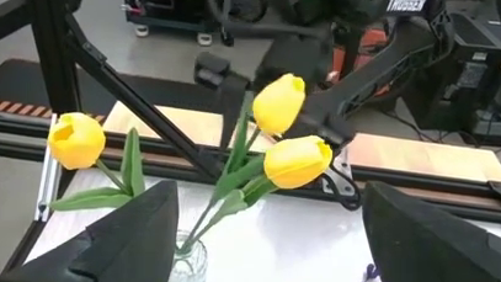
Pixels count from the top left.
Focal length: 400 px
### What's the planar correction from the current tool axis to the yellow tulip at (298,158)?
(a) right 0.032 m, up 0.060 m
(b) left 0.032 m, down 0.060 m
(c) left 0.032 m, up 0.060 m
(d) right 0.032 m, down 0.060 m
d

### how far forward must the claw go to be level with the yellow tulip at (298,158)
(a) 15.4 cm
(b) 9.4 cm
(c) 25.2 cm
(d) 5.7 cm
a

